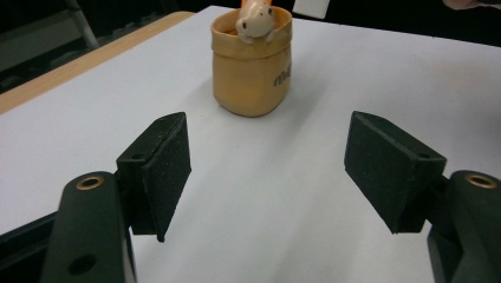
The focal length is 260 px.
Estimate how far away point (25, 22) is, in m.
1.538
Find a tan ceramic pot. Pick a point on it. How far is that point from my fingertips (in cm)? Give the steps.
Where the fingertips would meet: at (273, 146), depth: about 11.2 cm
Tan ceramic pot: at (251, 66), depth: about 21.5 cm
Forward = object depth - fingertip depth = 21.5 - 11.2 = 10.3 cm
Right of the fingertips: about -1.0 cm
Down from the fingertips: about -6.5 cm
Total distance = sqrt(forward^2 + right^2 + down^2) = sqrt(10.3^2 + (-1.0)^2 + (-6.5)^2) = 12.2 cm
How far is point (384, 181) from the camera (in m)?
0.087
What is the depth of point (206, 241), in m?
0.167
